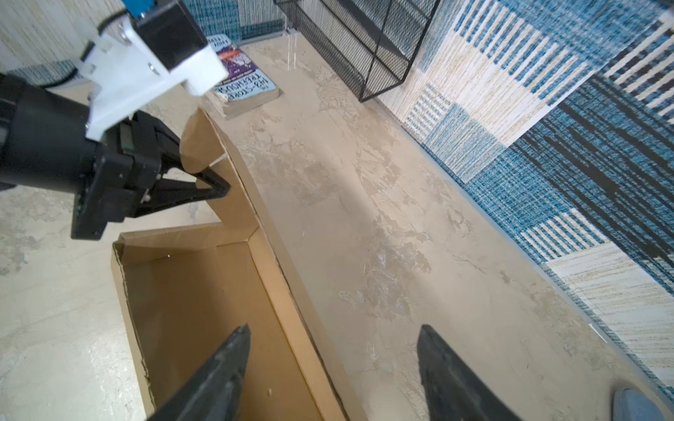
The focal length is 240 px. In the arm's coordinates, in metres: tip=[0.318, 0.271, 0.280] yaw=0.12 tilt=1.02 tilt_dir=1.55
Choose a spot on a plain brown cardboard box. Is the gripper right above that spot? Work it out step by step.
Plain brown cardboard box: pixel (202, 279)
Going straight down, the gripper lands at: (289, 353)
Error right in the image ≈ -0.116 m
Error up in the image ≈ 0.075 m
Image right, in the arm's axes = (cos(yaw), sin(yaw)) = (cos(0.12), sin(0.12)) = (0.993, 0.120)
Image up, in the arm's axes = (-sin(yaw), cos(yaw)) = (-0.120, 0.993)
Move = error right × image right + error up × image up = -0.116 × (0.993, 0.120) + 0.075 × (-0.120, 0.993) = (-0.124, 0.061) m
Target = tip + move = (0.318, 0.271) + (-0.124, 0.061) = (0.194, 0.332) m
Length of the move = √((-0.124)² + 0.061²) = 0.138 m
Lined up (within 0.02 m)? 0.138 ≥ 0.02, so no
